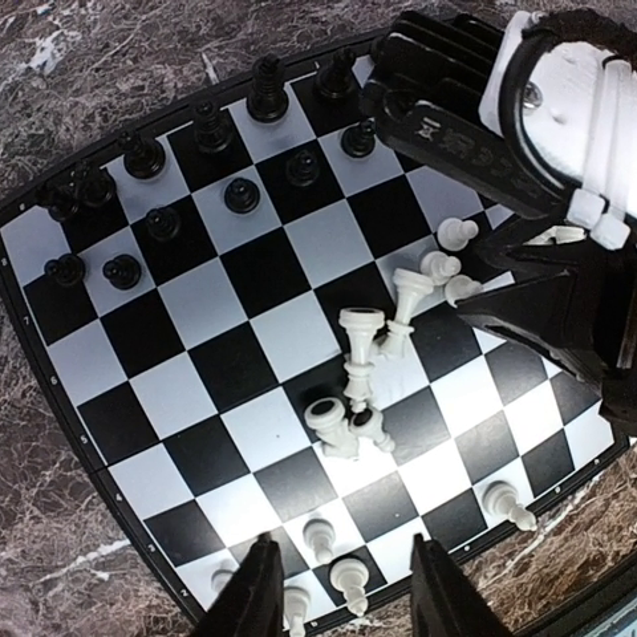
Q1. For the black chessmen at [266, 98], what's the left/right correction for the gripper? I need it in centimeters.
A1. 3.3 left

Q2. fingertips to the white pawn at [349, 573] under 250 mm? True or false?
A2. True.

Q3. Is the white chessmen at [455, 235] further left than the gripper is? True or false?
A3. False.

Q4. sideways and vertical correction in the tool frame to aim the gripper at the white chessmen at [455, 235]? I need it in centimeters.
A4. 5.3 right, 4.0 up

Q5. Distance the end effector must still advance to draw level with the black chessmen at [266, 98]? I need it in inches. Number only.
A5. 5.5

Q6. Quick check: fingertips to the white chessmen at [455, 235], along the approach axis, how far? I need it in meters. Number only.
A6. 0.142

